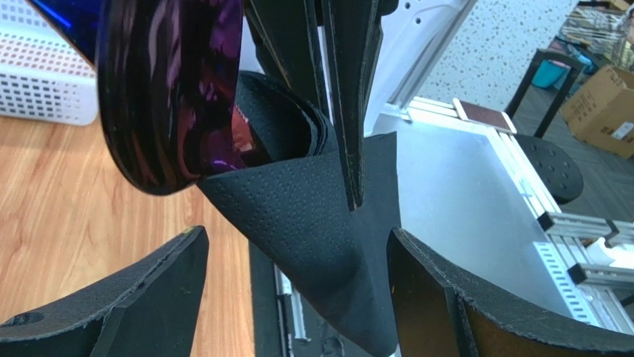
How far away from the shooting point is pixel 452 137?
0.907 m

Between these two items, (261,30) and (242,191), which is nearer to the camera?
(242,191)

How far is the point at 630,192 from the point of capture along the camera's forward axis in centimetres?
293.6

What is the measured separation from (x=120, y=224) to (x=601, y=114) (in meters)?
3.412

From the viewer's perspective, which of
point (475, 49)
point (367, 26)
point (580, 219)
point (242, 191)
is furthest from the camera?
point (475, 49)

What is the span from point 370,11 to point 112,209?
0.472 m

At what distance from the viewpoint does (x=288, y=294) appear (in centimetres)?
52.4

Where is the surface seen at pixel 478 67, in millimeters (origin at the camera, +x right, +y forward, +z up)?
(936, 2596, 645)

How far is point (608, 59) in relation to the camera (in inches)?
136.53

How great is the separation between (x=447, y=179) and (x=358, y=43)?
0.710 meters

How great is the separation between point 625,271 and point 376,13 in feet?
2.761

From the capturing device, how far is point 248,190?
0.346ft

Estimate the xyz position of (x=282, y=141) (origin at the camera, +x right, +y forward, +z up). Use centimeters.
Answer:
(-1.0, 13.0, 1.1)

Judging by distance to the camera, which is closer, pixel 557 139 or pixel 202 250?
pixel 202 250

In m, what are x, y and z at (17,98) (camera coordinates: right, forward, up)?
(-0.357, 0.507, 0.095)

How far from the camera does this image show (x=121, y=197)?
0.529m

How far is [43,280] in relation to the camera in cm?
42.9

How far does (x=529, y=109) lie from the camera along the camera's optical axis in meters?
2.846

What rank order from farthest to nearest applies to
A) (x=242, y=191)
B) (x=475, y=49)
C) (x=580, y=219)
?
1. (x=475, y=49)
2. (x=580, y=219)
3. (x=242, y=191)

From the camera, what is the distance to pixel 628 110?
305.8 centimetres

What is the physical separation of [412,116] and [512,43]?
6.396ft

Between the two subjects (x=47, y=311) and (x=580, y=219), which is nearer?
(x=47, y=311)

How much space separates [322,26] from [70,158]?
1.661 feet
